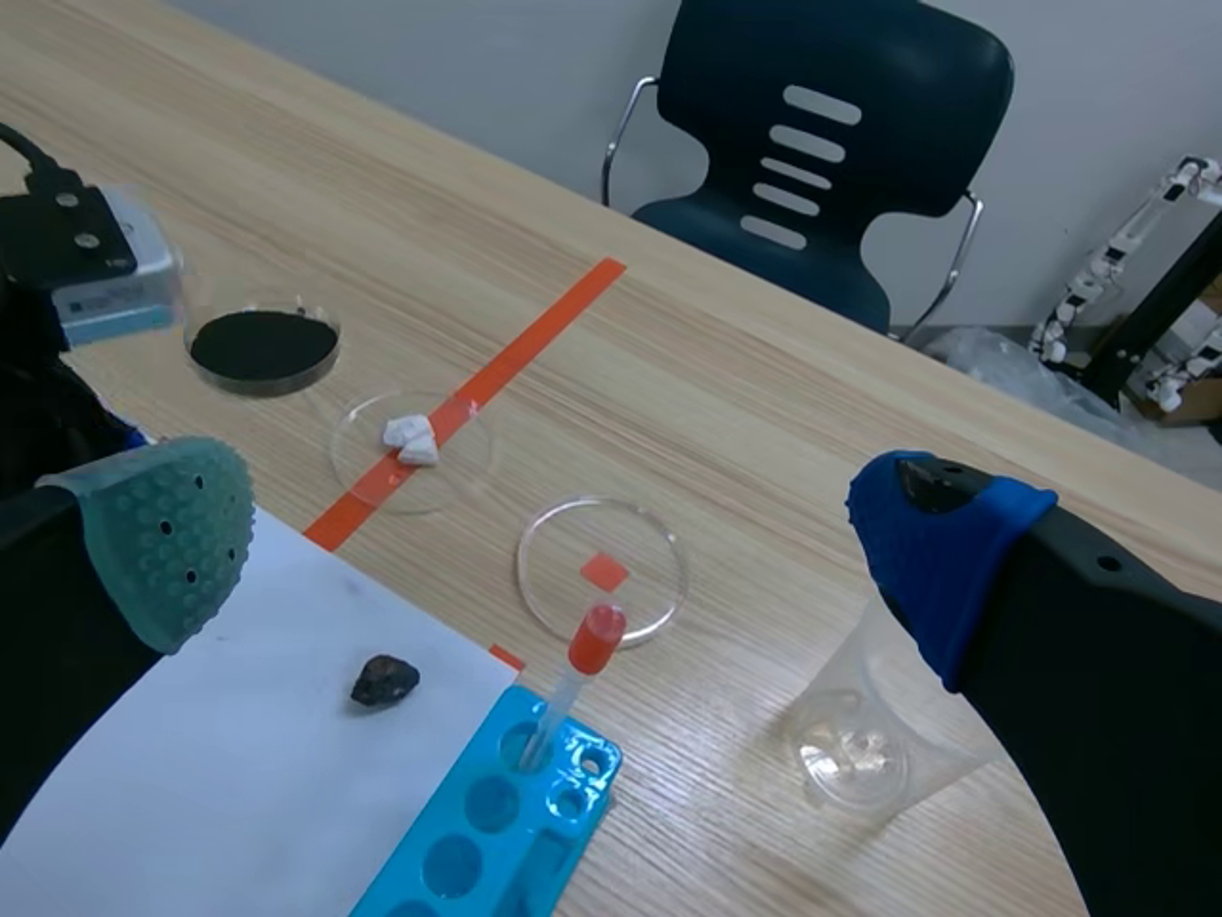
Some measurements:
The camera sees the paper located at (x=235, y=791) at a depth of 12 inches.
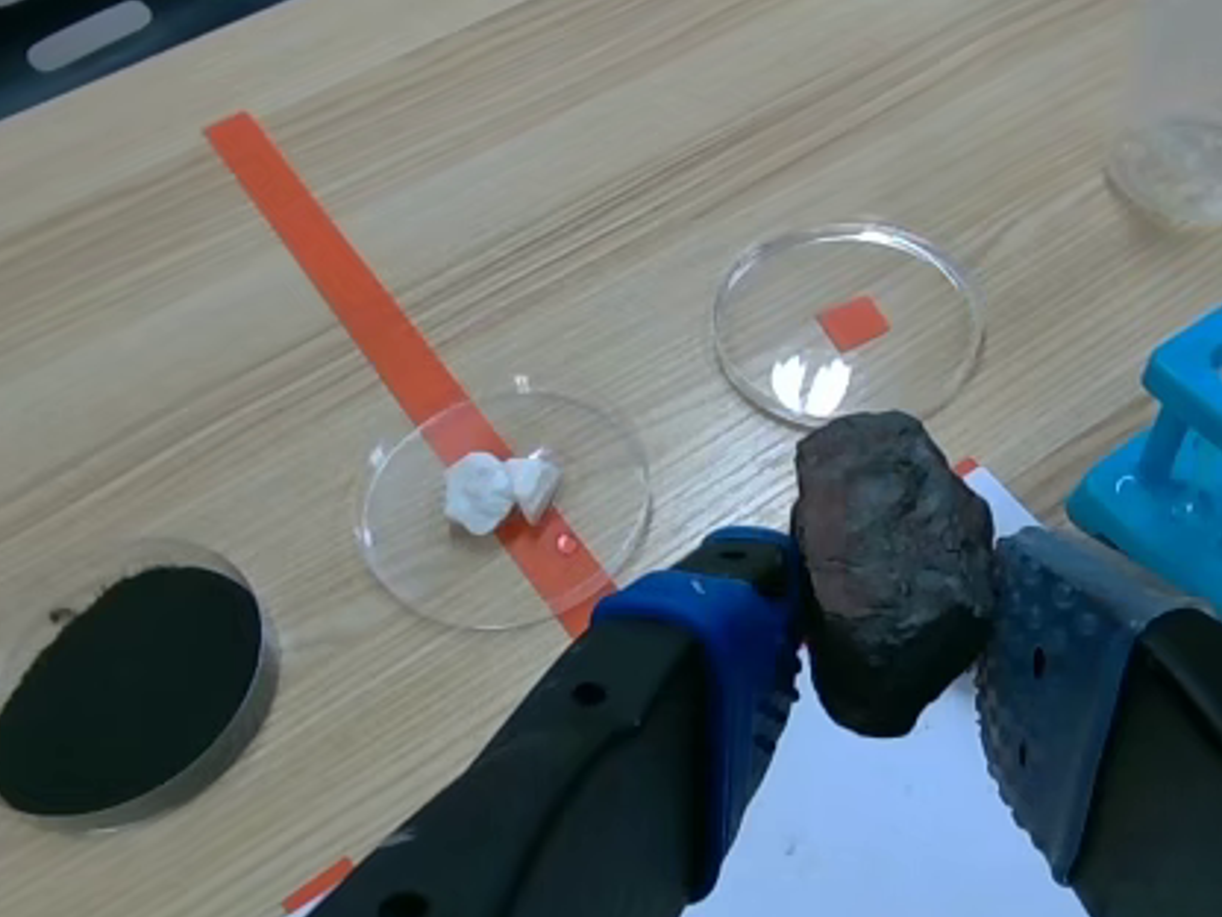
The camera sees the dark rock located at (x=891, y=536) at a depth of 6 inches.
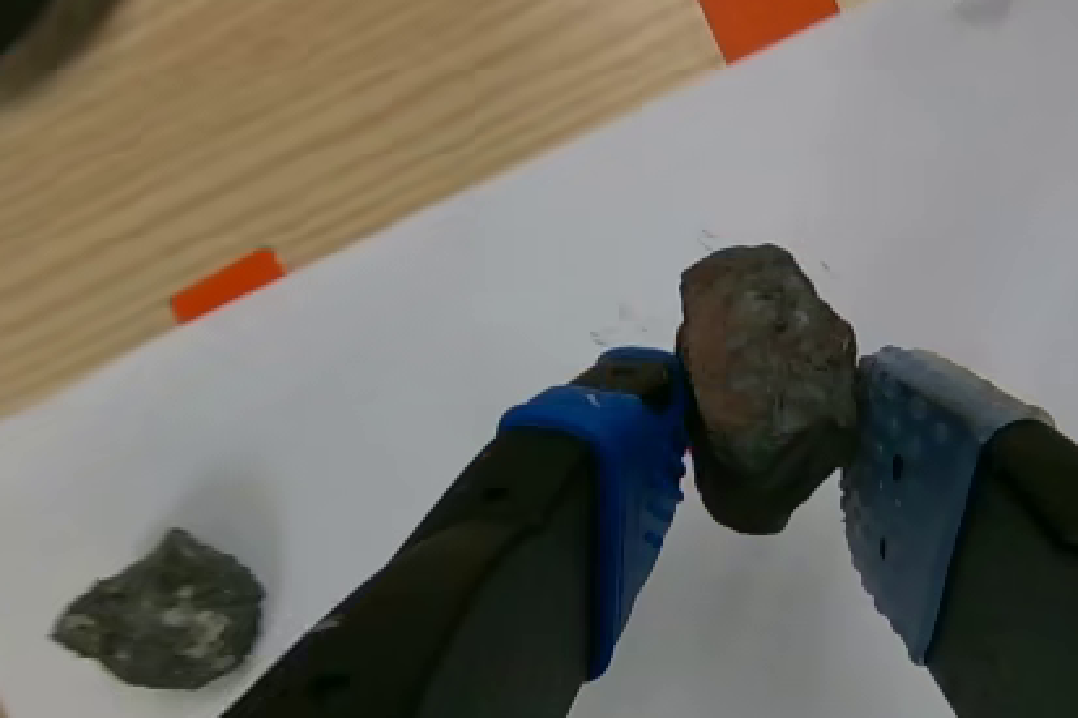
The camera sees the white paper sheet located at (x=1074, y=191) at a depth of 6 inches.
